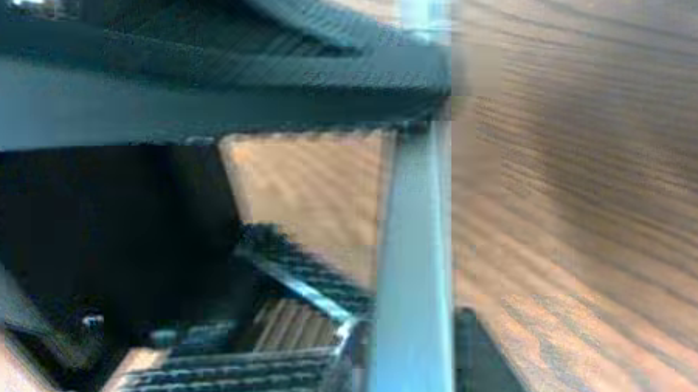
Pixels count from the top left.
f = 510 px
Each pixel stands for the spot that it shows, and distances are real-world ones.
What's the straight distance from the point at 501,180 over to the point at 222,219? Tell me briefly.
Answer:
Close to 205 mm.
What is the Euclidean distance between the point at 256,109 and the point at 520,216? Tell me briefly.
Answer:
My estimate is 251 mm.
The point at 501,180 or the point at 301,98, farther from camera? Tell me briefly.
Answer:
That's the point at 501,180.
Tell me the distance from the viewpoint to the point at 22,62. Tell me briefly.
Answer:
About 66 mm from the camera.
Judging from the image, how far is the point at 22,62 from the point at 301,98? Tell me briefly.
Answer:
I get 35 mm.
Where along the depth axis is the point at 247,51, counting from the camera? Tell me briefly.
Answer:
It's 85 mm away.
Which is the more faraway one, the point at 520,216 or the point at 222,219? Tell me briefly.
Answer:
The point at 520,216 lies farther out.
